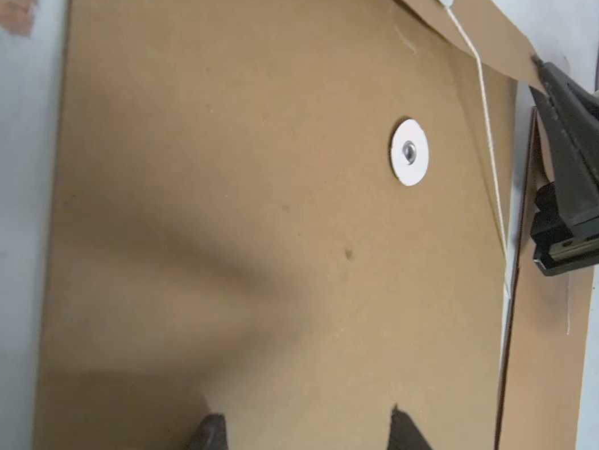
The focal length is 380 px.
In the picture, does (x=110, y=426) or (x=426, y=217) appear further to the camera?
(x=426, y=217)

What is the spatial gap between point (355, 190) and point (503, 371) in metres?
0.189

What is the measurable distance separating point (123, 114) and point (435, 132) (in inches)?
5.29

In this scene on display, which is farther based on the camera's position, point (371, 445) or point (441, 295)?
point (441, 295)

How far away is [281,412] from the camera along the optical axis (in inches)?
4.55

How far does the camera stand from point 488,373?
0.762ft

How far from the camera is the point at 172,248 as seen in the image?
0.290ft

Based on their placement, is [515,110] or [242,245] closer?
[242,245]

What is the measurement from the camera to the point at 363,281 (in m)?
0.141

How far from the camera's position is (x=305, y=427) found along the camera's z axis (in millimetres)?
124

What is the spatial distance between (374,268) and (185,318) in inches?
3.03

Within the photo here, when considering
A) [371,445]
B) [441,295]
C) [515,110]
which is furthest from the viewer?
[515,110]

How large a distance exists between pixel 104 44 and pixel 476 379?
0.757 feet

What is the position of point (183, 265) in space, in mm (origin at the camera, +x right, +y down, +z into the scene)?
(-27, 9, 91)

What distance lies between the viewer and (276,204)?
0.109 metres

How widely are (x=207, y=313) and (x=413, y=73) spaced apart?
12.0 centimetres

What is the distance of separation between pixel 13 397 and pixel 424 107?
0.526 ft

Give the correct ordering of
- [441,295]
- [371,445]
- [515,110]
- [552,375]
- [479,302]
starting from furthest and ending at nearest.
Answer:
[552,375], [515,110], [479,302], [441,295], [371,445]

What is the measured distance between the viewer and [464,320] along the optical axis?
203 millimetres

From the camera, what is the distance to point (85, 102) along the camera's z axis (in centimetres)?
7.3

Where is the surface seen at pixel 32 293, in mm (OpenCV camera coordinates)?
(-49, 12, 69)

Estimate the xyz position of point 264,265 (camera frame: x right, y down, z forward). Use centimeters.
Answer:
(-1.0, 1.1, 10.8)

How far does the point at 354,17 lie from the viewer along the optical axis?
12.7 centimetres
